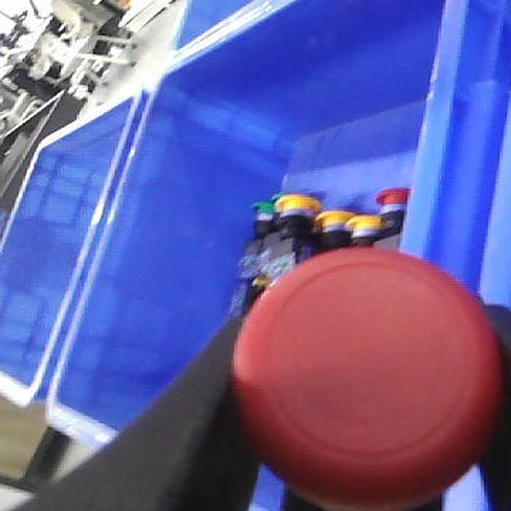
1. How do the blue box at pixel column 359, row 84 and the blue crate at pixel column 14, row 332 compare, which is closer to the camera?
The blue box.
2. What's the grasp width for the round red-capped push button at pixel column 368, row 371?
Around 1.4 inches across.
3. How much distance separates the camera from the round red-capped push button at pixel column 368, row 371?
Estimated at 3.7 inches.
4. Between the blue box at pixel column 359, row 84 and the blue crate at pixel column 14, row 332, what's the distance?
Just about 27.3 inches.
